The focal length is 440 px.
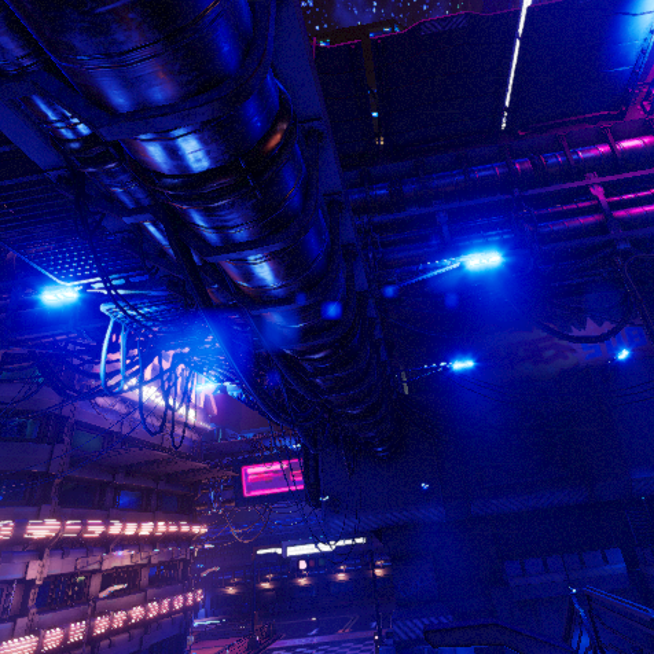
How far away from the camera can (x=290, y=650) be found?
1438 inches

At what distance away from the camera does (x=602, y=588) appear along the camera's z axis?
18.5 metres

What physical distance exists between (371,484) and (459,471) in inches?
180

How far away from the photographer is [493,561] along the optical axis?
70.6 ft

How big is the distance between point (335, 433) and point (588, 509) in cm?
1334

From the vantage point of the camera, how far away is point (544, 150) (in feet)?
49.0

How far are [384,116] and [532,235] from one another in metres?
6.20

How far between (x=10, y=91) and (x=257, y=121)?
7.65 feet

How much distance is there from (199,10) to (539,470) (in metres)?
23.4

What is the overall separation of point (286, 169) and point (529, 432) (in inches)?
773

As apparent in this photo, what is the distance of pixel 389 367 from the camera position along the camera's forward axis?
15497 millimetres

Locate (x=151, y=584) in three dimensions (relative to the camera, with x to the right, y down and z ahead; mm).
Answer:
(-12038, 17884, 33311)

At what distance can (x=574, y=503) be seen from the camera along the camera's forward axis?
21508 millimetres

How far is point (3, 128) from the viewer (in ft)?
19.4

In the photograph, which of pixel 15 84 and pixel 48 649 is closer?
pixel 15 84

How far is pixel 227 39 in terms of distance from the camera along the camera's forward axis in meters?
3.59

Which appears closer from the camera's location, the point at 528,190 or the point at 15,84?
the point at 15,84

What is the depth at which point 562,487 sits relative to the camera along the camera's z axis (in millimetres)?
21312

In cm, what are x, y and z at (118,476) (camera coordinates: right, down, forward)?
(-1306, 935, 3003)

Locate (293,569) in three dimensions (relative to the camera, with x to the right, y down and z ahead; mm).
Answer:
(-1765, 13772, 26418)

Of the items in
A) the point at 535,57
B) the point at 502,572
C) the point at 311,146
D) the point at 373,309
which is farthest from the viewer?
the point at 502,572

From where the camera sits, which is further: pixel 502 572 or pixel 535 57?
pixel 502 572

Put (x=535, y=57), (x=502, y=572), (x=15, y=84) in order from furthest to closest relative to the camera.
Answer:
(x=502, y=572)
(x=535, y=57)
(x=15, y=84)
